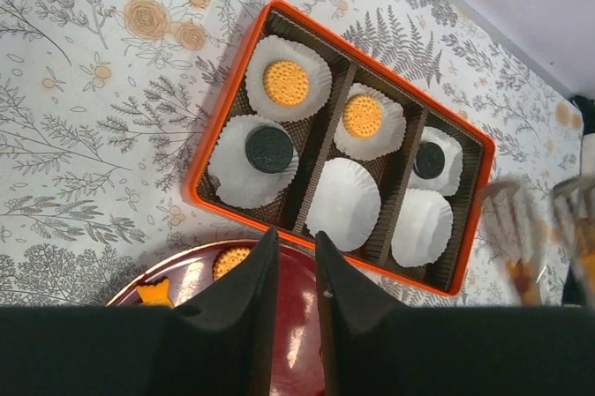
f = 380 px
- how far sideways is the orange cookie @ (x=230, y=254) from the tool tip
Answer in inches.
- Something like 2.6 in left.
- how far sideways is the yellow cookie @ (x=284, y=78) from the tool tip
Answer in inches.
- Something like 0.7 in left.
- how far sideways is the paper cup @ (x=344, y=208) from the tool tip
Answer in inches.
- Something like 1.9 in right.
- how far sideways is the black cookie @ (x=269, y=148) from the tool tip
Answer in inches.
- Something like 1.2 in left.
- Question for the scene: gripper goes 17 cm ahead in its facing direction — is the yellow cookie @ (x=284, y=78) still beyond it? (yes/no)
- yes
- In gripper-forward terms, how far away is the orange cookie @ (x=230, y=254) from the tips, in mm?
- Close to 102 mm.
